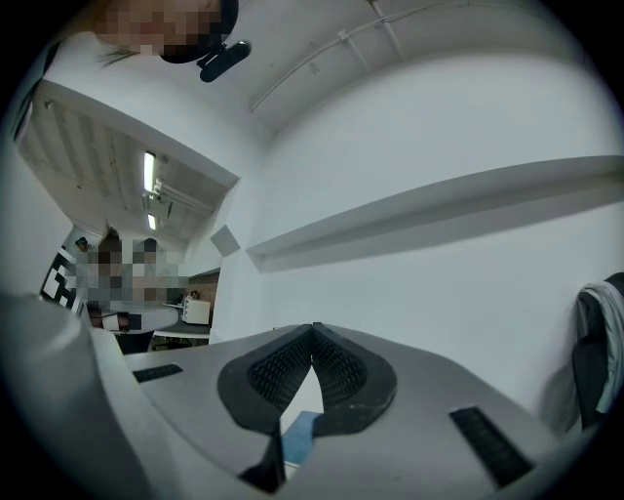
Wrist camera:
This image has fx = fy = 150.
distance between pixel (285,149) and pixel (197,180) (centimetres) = 243.8
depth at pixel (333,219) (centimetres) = 61.5
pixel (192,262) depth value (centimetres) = 281.8
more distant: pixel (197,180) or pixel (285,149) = pixel (197,180)
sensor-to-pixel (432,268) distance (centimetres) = 44.1
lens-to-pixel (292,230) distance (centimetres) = 73.2
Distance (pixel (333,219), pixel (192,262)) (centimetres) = 360.1
